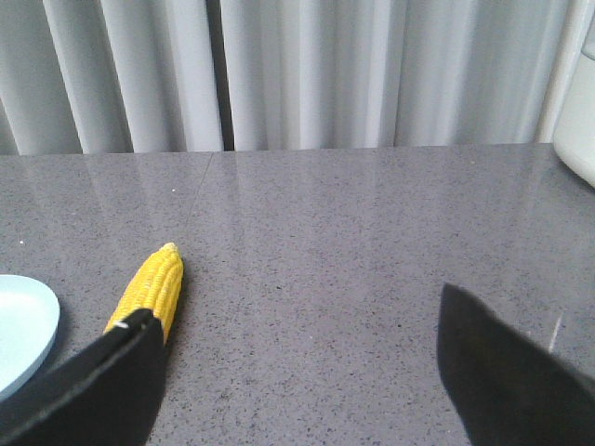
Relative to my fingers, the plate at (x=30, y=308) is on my left.
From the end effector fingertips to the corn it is 32 centimeters.
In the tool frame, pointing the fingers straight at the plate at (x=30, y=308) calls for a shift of 26 centimeters left and 17 centimeters down.
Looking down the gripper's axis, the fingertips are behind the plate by 28 centimeters.
